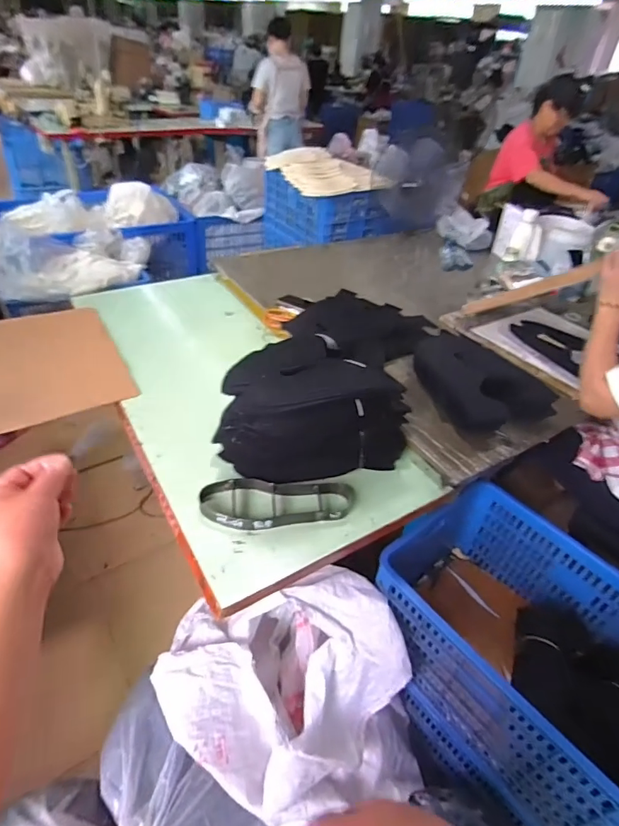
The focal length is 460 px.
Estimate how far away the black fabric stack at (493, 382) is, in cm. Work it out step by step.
Edges: (419, 341), (544, 419)
Physical span ≈ 36.9 cm
Apparent span = √((544 - 419)² + (419 - 341)²) = 147 px
Depth = focal length × physical span / apparent span = 460 × 36.9 / 147 = 115.5 cm
